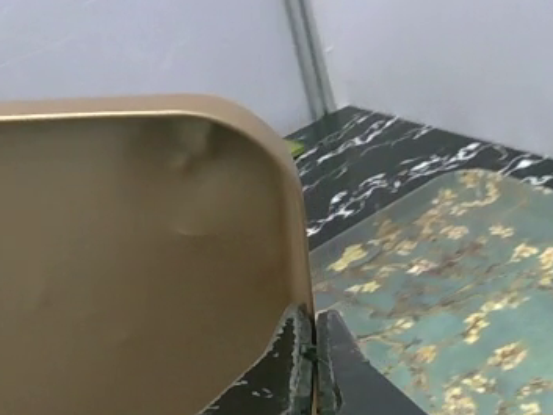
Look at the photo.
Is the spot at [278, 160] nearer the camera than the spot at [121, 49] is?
yes
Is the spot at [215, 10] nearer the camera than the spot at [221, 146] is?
no
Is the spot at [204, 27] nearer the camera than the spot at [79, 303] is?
no
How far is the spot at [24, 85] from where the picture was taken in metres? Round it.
Approximately 0.77 m.
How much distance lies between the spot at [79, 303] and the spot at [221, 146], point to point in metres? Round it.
Close to 0.05 m.
